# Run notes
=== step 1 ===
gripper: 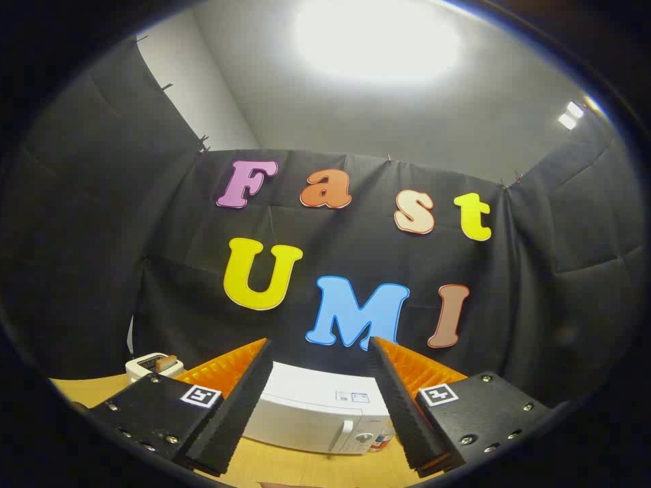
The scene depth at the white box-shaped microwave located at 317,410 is 0.350 m.
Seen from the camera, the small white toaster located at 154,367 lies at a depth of 0.394 m.
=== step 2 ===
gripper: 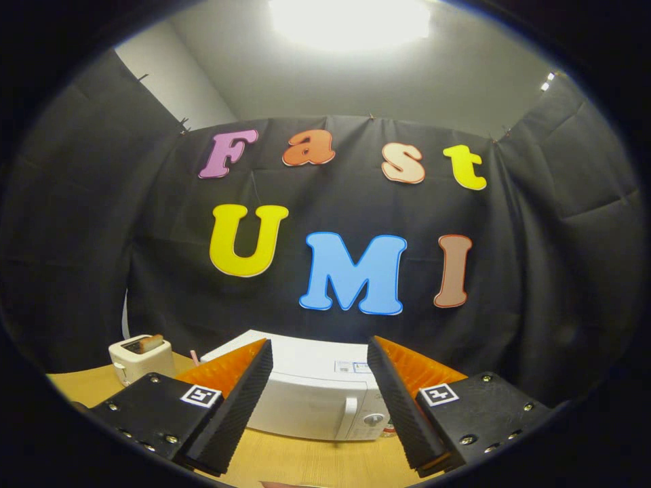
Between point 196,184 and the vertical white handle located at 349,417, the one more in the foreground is the vertical white handle located at 349,417.
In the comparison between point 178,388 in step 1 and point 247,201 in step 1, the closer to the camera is point 178,388 in step 1.
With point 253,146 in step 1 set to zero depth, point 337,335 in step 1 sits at -1.446 m.
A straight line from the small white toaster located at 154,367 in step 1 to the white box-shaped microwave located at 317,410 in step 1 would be 0.479 m long.
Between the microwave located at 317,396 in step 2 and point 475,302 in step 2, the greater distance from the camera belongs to point 475,302 in step 2.
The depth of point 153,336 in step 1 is 0.698 m.
